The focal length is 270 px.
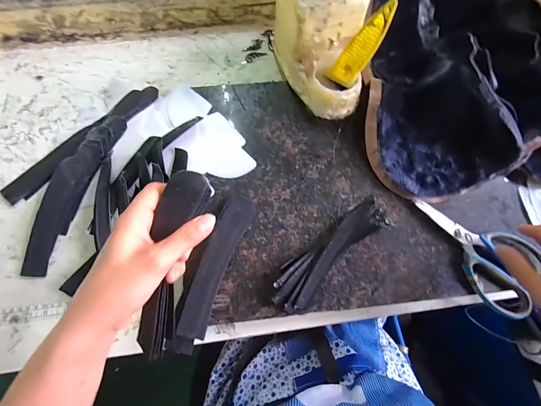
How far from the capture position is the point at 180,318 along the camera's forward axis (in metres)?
0.313

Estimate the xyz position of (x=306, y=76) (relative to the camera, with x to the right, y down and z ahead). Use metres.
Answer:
(0.052, -0.186, 0.386)

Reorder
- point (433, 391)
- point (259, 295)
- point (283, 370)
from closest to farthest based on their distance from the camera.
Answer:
point (259, 295)
point (283, 370)
point (433, 391)

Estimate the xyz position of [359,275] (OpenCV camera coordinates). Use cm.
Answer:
(11.7, 9.4, 35.8)

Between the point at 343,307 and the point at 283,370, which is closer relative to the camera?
the point at 343,307

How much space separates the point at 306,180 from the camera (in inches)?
15.37

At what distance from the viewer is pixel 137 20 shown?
463mm

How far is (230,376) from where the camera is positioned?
393 mm

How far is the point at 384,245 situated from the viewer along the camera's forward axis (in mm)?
370

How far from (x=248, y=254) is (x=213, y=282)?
0.056 m

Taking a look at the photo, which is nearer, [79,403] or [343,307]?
[79,403]

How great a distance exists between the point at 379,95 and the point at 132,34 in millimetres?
450

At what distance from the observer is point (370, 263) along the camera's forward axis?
36.2cm

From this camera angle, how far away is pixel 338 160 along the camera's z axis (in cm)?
40.0

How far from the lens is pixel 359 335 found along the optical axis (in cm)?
43.0

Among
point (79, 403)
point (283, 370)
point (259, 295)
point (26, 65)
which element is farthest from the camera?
point (26, 65)

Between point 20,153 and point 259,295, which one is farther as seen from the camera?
point 20,153

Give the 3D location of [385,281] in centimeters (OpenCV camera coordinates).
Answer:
(15.0, 10.2, 35.6)

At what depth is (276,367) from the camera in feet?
1.306

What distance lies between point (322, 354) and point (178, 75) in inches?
19.87

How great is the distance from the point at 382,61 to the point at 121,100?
0.420 meters

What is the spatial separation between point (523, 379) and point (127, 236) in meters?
0.824

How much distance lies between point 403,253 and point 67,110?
1.840 ft
